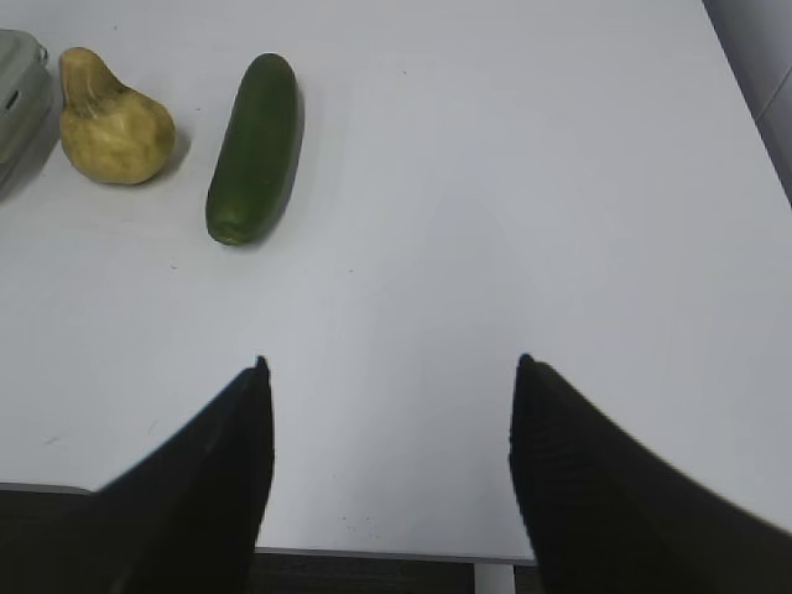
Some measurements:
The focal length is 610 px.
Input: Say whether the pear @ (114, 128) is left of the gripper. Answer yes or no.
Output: Yes.
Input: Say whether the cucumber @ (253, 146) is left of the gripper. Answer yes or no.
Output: Yes.
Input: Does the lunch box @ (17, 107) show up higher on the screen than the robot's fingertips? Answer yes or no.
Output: Yes.
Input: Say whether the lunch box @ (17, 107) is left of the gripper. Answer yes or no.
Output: Yes.
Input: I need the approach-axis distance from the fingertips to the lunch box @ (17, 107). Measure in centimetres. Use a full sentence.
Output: The approach depth from the fingertips to the lunch box @ (17, 107) is about 32.5 cm.
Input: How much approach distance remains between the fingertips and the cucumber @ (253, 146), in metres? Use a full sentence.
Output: Measured along the approach axis, the fingertips are short of the cucumber @ (253, 146) by 0.304 m.
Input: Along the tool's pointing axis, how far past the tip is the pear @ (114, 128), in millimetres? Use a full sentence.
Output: The gripper's remaining advance to be level with the pear @ (114, 128) is 298 mm.
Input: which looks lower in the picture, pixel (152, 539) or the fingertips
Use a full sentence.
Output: Pixel (152, 539) is lower in the picture.
